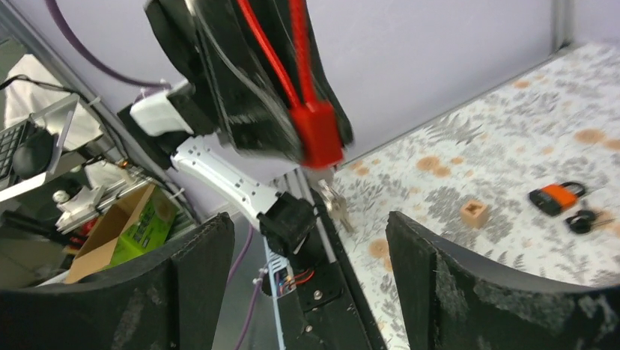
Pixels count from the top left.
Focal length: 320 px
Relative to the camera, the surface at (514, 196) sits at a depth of 518mm.
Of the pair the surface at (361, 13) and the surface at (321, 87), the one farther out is the surface at (361, 13).
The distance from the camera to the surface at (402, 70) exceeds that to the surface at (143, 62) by 128mm.
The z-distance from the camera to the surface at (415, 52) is 754mm.
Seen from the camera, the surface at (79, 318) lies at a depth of 52mm.
